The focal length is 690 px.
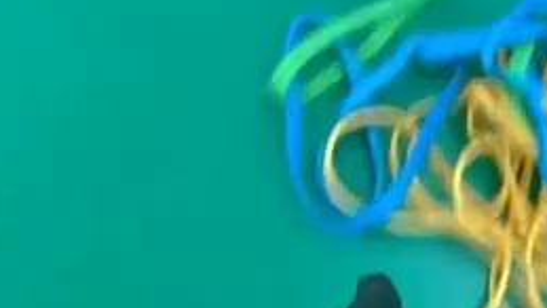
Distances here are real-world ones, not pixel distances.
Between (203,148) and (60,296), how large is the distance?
60 millimetres

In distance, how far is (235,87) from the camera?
23.8 centimetres

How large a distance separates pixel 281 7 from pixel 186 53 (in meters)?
0.04

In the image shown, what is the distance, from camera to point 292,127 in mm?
227

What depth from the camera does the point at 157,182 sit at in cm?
22.5

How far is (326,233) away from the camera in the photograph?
21.6 centimetres

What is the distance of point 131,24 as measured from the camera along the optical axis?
248 mm

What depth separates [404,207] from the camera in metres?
0.22

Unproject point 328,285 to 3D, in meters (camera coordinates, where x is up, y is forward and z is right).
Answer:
(-0.040, 0.210, 0.017)

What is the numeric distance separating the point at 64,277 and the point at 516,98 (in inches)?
5.68

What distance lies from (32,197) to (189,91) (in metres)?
0.06

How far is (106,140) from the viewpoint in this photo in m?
0.23

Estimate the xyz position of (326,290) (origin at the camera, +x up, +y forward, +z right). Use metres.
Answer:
(-0.041, 0.209, 0.016)

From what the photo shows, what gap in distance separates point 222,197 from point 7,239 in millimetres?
61

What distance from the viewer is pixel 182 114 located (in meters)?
0.23

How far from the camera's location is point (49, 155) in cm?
22.9

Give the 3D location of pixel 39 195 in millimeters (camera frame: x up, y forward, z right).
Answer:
(-13, 224, -67)

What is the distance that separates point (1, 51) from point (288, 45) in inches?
3.53
